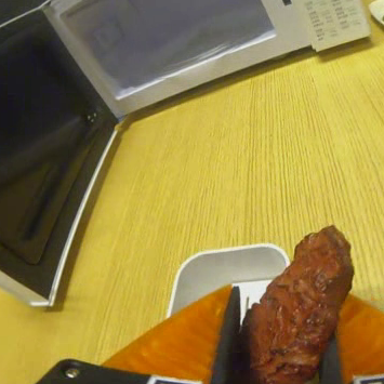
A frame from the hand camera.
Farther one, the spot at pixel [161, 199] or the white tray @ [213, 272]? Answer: spot at pixel [161, 199]
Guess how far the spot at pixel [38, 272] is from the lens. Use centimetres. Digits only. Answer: 30.5
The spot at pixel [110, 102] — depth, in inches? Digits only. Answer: 19.6
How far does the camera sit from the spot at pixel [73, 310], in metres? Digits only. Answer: 0.301
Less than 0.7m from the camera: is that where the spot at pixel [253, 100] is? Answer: yes
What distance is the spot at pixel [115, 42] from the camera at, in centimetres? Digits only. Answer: 43.6
